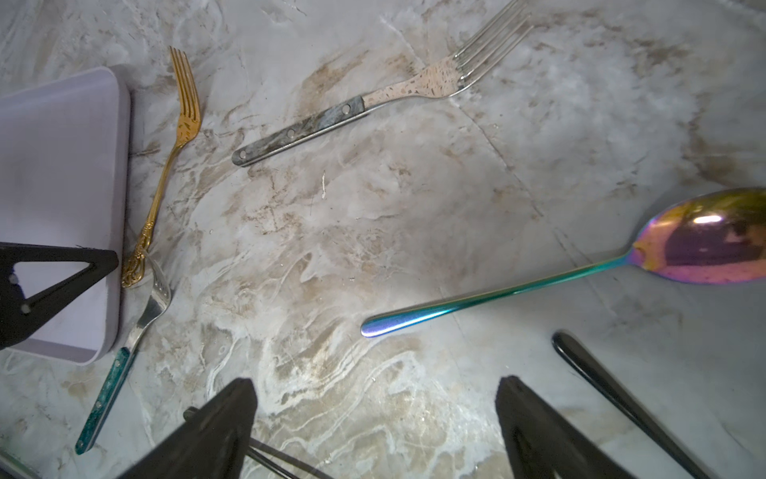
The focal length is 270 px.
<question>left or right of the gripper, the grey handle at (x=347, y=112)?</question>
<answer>Going by the photo, left.</answer>
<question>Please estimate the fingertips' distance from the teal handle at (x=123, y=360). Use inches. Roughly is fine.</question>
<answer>I'd put it at 11 in.</answer>
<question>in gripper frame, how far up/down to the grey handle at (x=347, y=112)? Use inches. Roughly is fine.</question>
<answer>Shift 3 in up.</answer>
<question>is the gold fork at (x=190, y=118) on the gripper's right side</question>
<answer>no</answer>
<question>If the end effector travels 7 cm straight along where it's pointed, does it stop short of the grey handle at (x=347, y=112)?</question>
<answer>yes</answer>
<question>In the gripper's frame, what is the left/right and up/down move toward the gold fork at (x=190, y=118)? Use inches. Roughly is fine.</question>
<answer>It's 7 in left and 3 in up.</answer>
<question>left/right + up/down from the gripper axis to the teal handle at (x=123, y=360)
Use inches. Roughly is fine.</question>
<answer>Shift 9 in left and 4 in down.</answer>
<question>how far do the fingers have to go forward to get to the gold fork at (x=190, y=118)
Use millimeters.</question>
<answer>Estimated 190 mm.</answer>
